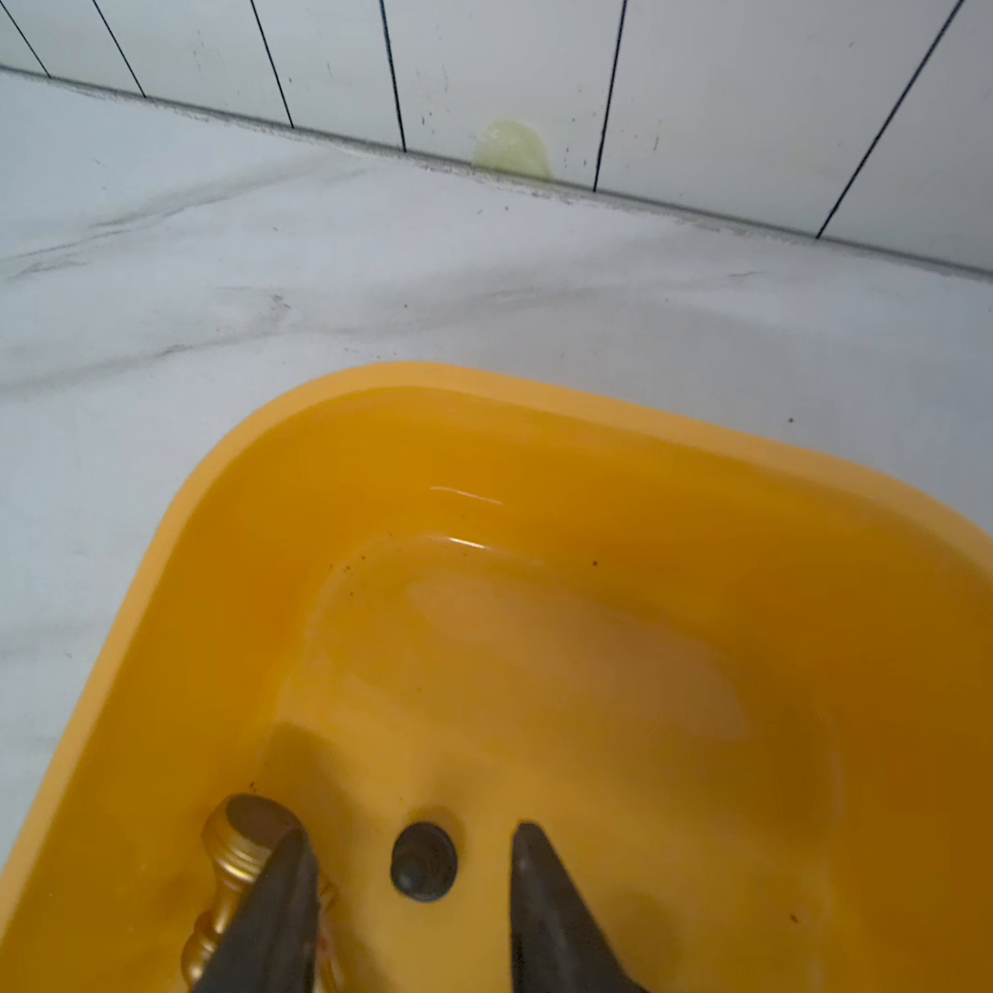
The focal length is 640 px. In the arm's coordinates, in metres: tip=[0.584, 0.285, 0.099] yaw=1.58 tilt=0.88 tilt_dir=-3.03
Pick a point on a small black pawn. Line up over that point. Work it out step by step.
Small black pawn: at (422, 860)
Spot straight below the gripper: (440, 841)
Gap right in the image: about -0.005 m
Gap up in the image: about -0.004 m
Image right, in the arm's axes = (cos(yaw), sin(yaw)) = (cos(1.58), sin(1.58)) = (-0.009, 1.000)
Image up, in the arm's axes = (-sin(yaw), cos(yaw)) = (-1.000, -0.009)
Move = gap right * image right + gap up * image up = -0.005 * (-0.009, 1.000) + (-0.004) * (-1.000, -0.009) = (0.004, -0.005) m
Goal = tip + move = (0.584, 0.285) + (0.004, -0.005) = (0.588, 0.280) m
Length of the move = sqrt(0.004^2 + (-0.005)^2) = 0.006 m
Already lined up (within 0.02 m)? 0.006 < 0.02, so yes
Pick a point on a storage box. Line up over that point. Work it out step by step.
Storage box: at (605, 453)
Spot straight below the gripper: (440, 841)
Gap right in the image: about 0.038 m
Gap up in the image: about 0.068 m
Image right, in the arm's axes = (cos(yaw), sin(yaw)) = (cos(1.58), sin(1.58)) = (-0.009, 1.000)
Image up, in the arm's axes = (-sin(yaw), cos(yaw)) = (-1.000, -0.009)
Move = gap right * image right + gap up * image up = 0.038 * (-0.009, 1.000) + 0.068 * (-1.000, -0.009) = (-0.068, 0.037) m
Goal = tip + move = (0.584, 0.285) + (-0.068, 0.037) = (0.516, 0.322) m
Length of the move = sqrt((-0.068)^2 + 0.037^2) = 0.077 m
Already lined up (within 0.02 m)? 0.077 >= 0.02, so no
